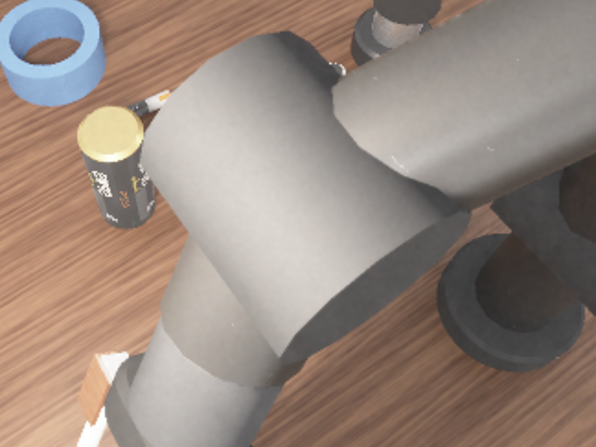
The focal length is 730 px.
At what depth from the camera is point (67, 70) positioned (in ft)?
2.236

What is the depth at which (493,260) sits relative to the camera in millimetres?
598

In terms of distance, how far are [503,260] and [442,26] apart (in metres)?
0.342

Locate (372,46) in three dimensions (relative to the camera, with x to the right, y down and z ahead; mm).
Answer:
(74, -179, 742)

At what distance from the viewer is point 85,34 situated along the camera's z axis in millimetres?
702

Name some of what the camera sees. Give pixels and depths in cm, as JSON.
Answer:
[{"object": "can", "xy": [116, 166], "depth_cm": 55.9}]

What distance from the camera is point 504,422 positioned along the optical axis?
631mm

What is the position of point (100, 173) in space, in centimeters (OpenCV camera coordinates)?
(-15.8, -4.0, 57.0)

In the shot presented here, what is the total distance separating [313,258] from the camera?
0.236m

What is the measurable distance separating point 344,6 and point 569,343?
41.3 centimetres

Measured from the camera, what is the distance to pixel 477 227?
0.705m

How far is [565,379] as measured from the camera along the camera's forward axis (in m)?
0.651

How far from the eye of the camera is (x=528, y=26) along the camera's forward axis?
0.245 metres
